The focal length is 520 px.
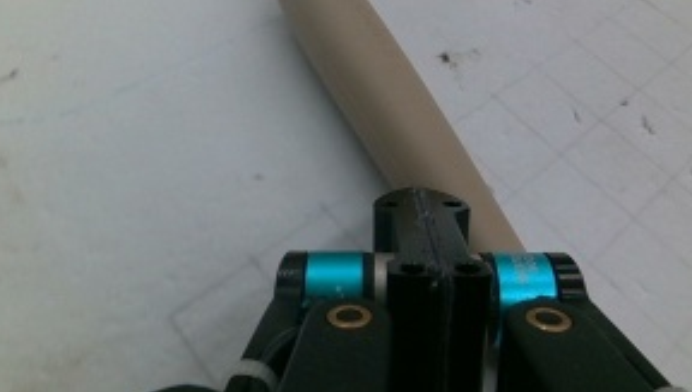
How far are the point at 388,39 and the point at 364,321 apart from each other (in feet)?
0.227

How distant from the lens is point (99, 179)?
118mm

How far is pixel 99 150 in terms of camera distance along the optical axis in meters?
0.122

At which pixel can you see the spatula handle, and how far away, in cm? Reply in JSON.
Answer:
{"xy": [368, 70], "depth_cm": 10.5}

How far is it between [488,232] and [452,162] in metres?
0.015

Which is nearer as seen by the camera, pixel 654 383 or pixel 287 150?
pixel 654 383

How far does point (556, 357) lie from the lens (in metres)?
0.060

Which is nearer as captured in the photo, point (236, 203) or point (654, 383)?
point (654, 383)

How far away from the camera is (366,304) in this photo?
70 mm

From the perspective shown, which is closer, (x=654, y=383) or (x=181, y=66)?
(x=654, y=383)

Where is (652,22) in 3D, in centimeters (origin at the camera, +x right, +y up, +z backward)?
(10.1, 5.7, -16.9)

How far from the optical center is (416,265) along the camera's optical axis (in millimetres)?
75

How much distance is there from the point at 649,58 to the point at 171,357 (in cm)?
15.8

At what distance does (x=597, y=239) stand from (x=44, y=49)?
146mm

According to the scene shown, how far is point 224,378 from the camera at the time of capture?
3.84 inches

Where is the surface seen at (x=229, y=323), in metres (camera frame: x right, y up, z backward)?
(-0.023, -0.025, -0.103)

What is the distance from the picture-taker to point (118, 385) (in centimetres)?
9.5

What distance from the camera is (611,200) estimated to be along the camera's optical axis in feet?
0.420
